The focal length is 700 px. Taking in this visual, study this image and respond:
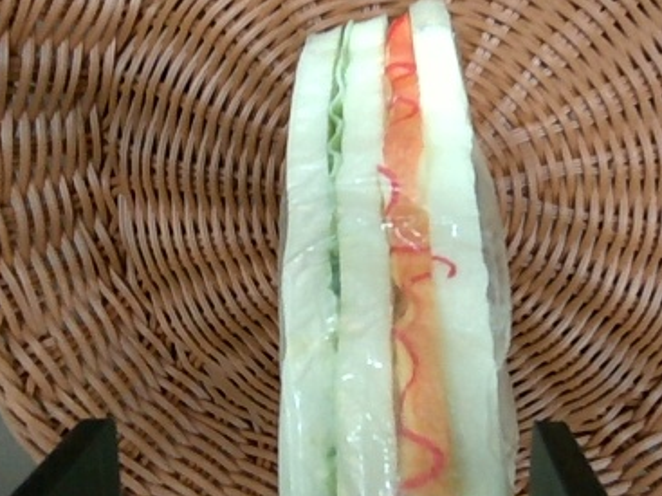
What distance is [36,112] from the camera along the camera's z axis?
0.229 m

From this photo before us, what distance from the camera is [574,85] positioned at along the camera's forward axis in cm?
21.9

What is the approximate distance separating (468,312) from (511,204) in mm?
85

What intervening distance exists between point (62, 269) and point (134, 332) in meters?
0.035

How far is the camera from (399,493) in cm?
14.3

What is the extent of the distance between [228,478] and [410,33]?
167 millimetres

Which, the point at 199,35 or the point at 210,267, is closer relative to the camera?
the point at 199,35

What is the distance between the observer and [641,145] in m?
0.218

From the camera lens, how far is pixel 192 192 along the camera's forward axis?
24.9cm

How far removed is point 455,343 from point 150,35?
0.151 metres

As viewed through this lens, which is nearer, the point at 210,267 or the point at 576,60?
the point at 576,60

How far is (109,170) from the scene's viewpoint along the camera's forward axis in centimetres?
25.2

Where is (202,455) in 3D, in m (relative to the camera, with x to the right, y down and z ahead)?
(-0.046, 0.075, 0.261)

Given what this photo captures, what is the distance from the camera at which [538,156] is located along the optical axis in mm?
226

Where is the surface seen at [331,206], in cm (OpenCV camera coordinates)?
(0.0, -1.1, 17.6)

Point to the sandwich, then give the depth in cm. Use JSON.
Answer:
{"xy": [388, 305], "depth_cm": 16.0}

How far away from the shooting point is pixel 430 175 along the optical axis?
6.80 inches

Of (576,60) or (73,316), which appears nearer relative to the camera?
(576,60)
